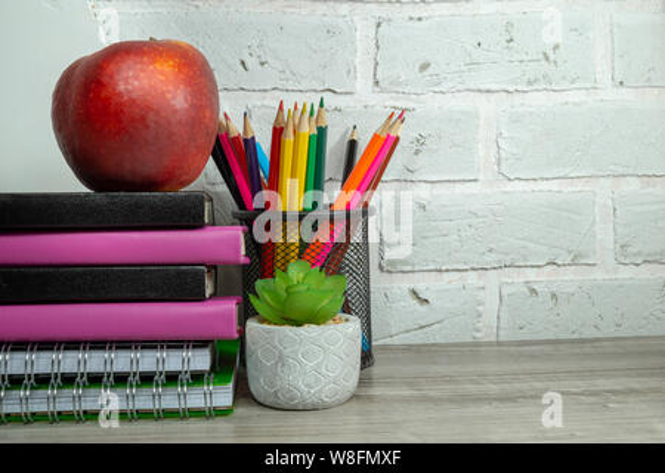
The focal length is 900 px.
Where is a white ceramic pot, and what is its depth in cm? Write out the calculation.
Pixel: (303, 364)
Edges: (247, 367), (359, 359)
Size in the image = √((359 − 247)² + (367 − 359)²) = 112 px
True size ≈ 6.2 cm
Depth = focal length × true size / size in the image = 900 × 6.2 / 112 = 49.8 cm
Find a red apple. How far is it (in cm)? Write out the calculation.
Pixel: (138, 116)
Edges: (56, 136), (217, 95)
Size in the image = √((217 − 56)² + (136 − 95)²) = 166 px
True size ≈ 9.5 cm
Depth = focal length × true size / size in the image = 900 × 9.5 / 166 = 51.5 cm
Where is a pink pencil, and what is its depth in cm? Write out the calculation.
Pixel: (361, 191)
Edges: (316, 265), (401, 121)
Size in the image = √((401 − 316)² + (265 − 121)²) = 167 px
True size ≈ 10.5 cm
Depth = focal length × true size / size in the image = 900 × 10.5 / 167 = 56.6 cm
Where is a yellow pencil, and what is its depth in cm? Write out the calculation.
Pixel: (285, 198)
Edges: (285, 269), (288, 110)
Size in the image = √((288 − 285)² + (269 − 110)²) = 159 px
True size ≈ 9.8 cm
Depth = focal length × true size / size in the image = 900 × 9.8 / 159 = 55.5 cm
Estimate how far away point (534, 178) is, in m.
0.662
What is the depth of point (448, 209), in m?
0.656
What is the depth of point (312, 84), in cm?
64.5
